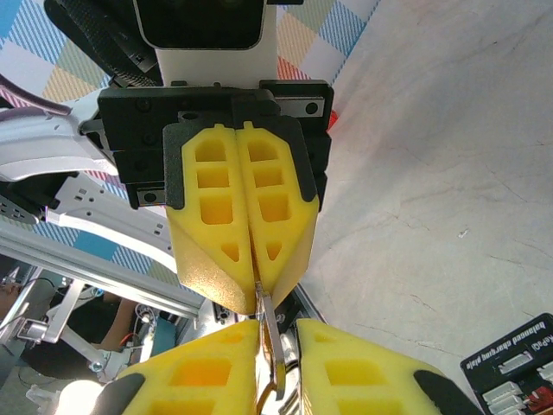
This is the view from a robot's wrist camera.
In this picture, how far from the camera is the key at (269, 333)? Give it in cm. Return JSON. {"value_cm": 9.0}
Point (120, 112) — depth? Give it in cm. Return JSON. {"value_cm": 13.4}
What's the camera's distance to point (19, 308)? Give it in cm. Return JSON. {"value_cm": 78.7}
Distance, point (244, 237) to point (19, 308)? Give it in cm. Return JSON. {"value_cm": 92.7}
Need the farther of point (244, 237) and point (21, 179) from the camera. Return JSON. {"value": "point (21, 179)"}
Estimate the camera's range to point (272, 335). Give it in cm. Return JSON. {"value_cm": 8.7}
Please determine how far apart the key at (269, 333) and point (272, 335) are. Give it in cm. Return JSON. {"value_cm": 0.3}
